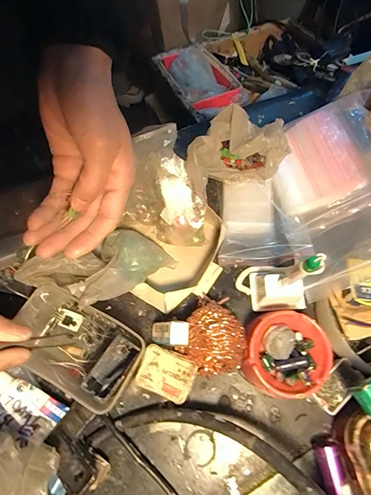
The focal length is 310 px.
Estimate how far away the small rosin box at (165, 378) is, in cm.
31.2
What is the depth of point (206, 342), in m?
0.283
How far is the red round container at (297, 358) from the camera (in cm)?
30.9
